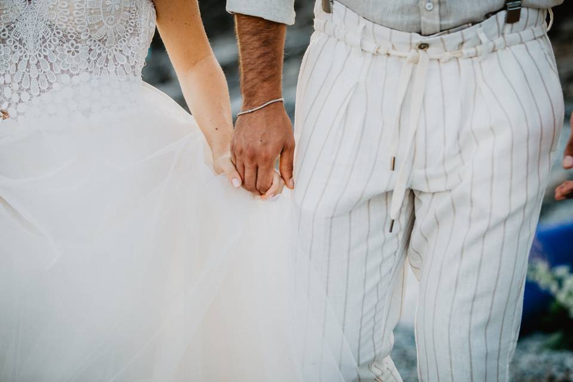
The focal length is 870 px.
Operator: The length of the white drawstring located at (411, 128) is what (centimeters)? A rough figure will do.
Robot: around 23 centimeters
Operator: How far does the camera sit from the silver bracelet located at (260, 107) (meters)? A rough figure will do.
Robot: 1.16 meters or so.
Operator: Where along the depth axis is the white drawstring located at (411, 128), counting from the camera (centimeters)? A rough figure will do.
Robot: I'd say 110 centimeters.
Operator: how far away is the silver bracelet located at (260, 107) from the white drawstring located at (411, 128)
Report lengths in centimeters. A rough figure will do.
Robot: The distance is about 20 centimeters.
